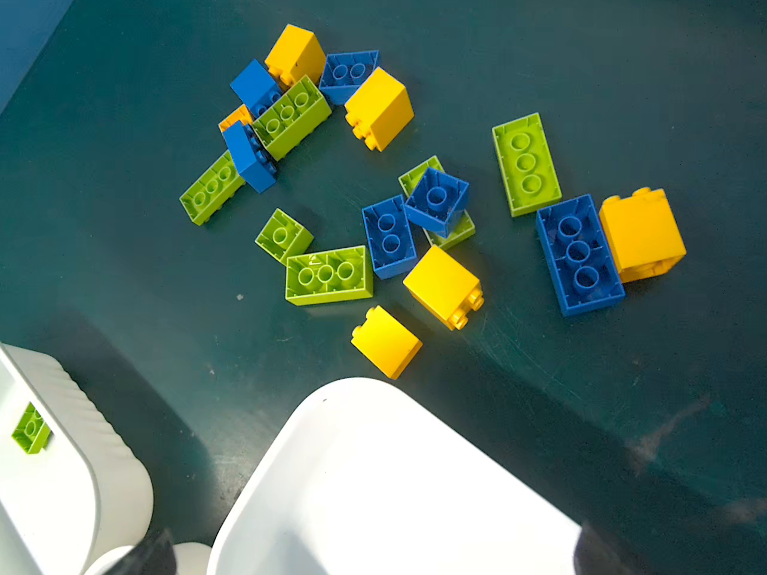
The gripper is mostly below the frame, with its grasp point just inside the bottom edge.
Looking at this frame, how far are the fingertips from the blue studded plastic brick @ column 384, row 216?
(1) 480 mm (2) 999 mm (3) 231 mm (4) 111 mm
3
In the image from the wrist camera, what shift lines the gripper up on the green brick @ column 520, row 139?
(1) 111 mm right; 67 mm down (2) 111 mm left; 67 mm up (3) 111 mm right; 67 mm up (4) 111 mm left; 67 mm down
3
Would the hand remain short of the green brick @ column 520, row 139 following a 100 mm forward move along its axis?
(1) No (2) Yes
2
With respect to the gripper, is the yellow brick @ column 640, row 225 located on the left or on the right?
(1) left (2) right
2
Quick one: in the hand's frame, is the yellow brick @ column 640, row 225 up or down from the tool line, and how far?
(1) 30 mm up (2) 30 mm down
1
